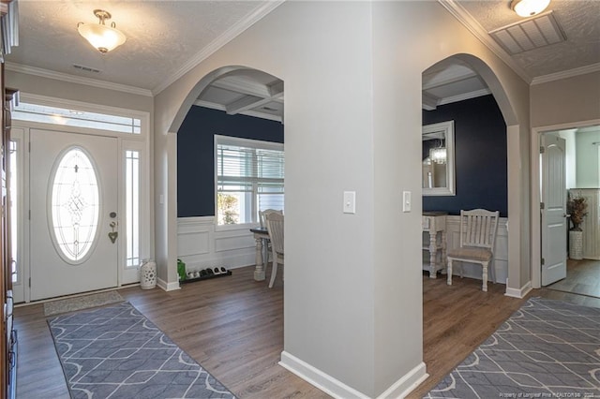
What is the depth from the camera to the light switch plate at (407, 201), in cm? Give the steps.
Opposite edges: (407, 190), (406, 212)
Real size across the view ≈ 13.4 cm
Apparent size = sqrt((407 - 406)^2 + (212 - 190)^2) = 22 px
Focal length ≈ 330 px
Depth = focal length * real size / apparent size = 330 * 13.4 / 22 = 201.0 cm
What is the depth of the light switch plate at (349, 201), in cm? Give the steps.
Opposite edges: (349, 190), (349, 213)
Real size across the view ≈ 13.3 cm
Apparent size = 213 - 190 = 23 px
Depth = focal length * real size / apparent size = 330 * 13.3 / 23 = 190.8 cm
